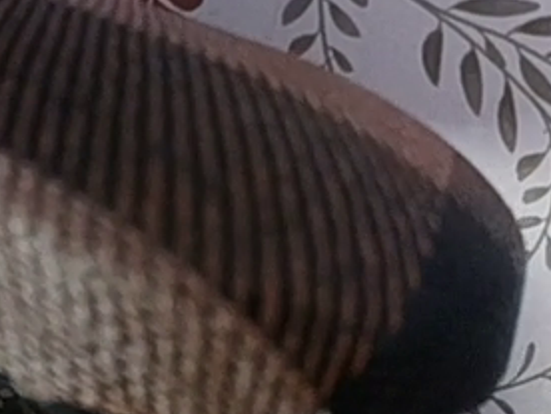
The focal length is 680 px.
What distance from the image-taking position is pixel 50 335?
0.106ft

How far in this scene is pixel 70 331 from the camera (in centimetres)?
3.2

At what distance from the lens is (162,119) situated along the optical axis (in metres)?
0.037

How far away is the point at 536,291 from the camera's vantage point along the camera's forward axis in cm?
9.8

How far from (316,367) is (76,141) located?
1.6 centimetres

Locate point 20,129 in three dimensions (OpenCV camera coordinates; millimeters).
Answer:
(-13, -4, 33)

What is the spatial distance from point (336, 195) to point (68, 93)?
16 mm

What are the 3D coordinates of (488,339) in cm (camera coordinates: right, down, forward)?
(1.2, 0.8, 3.7)

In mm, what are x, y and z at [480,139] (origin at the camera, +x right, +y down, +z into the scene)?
(31, -10, 101)

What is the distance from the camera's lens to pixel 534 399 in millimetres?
98

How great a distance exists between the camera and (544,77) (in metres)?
0.099

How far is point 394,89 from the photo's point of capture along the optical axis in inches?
4.11

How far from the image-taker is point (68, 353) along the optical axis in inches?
1.28

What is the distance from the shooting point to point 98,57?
0.040m
